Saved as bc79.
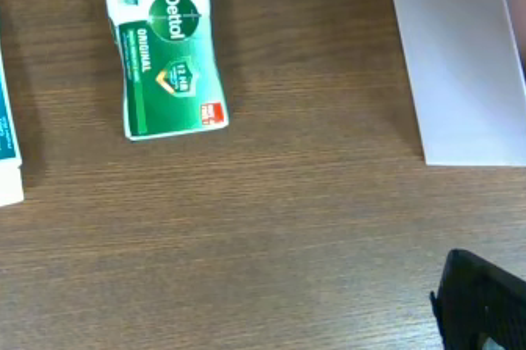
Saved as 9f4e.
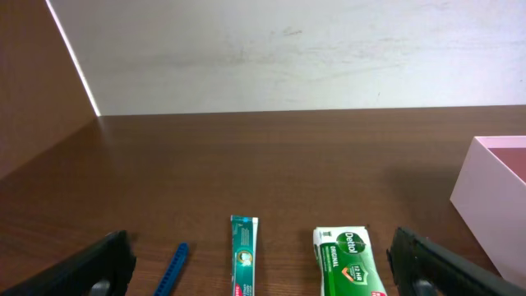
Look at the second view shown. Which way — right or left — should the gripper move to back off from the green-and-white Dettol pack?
left

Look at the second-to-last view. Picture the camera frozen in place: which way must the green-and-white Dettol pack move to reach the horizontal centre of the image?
right

